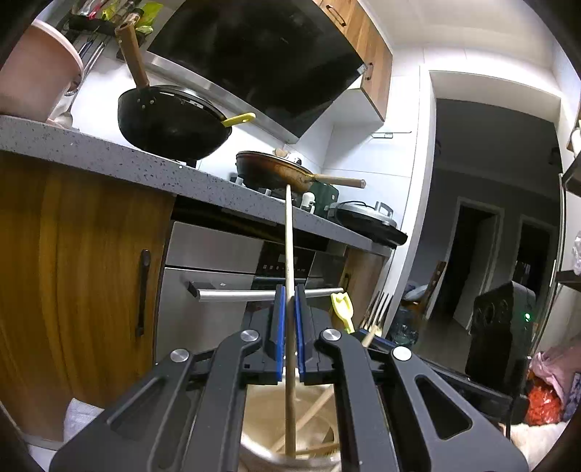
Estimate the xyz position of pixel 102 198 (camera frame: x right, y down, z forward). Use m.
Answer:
(-0.255, -0.054, 0.225)

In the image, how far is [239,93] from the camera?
814 mm

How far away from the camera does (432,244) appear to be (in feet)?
9.69

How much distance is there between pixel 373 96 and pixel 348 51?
0.31 meters

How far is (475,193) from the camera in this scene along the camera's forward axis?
2568mm

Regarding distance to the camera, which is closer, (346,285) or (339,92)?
(346,285)

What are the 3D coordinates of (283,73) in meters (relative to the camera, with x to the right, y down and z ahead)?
(-0.018, -0.739, 0.803)

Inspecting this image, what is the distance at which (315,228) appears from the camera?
1.757 ft

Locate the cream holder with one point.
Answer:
(261,428)

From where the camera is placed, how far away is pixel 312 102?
3.202 ft

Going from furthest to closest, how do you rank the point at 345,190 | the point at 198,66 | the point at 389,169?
the point at 345,190, the point at 389,169, the point at 198,66

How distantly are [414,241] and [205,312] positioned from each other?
1094mm

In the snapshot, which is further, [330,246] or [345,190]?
[345,190]

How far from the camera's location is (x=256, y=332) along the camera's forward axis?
0.270 ft

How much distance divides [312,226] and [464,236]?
368.2 cm

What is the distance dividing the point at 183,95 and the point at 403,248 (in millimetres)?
1096

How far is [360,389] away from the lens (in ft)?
0.17

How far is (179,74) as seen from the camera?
625 mm
